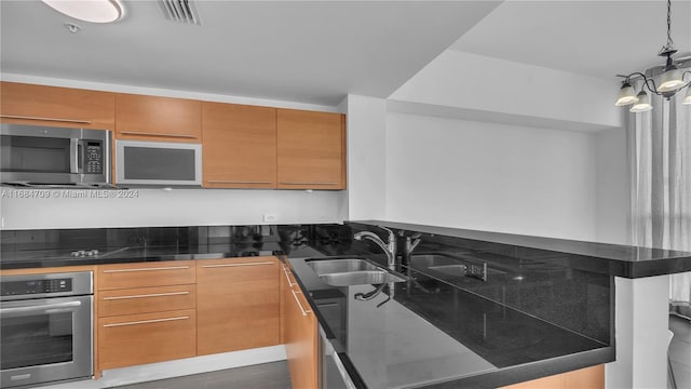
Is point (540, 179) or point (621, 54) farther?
point (540, 179)

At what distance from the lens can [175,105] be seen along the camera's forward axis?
2.47 meters

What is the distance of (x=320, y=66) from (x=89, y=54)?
58.4 inches

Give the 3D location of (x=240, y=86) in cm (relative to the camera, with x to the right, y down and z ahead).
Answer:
(-88, -89, 263)

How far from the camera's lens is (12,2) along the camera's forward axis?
1521mm

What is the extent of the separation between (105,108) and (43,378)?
1.80 m

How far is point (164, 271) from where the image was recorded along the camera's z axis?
220 centimetres

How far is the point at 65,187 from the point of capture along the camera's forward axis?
241cm

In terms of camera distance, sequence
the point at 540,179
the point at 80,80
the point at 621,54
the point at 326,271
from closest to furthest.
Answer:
the point at 326,271 → the point at 80,80 → the point at 621,54 → the point at 540,179

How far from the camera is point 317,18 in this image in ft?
5.50

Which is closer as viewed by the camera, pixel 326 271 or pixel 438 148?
pixel 326 271

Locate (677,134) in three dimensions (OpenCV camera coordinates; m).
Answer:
(3.52, -0.63, 3.35)

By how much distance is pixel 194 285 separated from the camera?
2.26m

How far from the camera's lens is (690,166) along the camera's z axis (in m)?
3.25

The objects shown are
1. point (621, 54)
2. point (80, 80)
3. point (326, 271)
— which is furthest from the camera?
point (621, 54)

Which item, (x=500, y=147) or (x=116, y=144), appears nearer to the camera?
(x=116, y=144)

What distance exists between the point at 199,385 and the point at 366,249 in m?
1.49

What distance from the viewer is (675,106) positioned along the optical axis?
11.0 ft

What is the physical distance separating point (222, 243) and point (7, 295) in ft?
4.28

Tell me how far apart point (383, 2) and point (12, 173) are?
2561 millimetres

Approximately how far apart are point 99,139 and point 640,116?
5363 mm

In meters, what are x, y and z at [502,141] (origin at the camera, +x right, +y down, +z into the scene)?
(1.86, -0.63, 3.75)

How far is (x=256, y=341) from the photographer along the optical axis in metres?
2.38
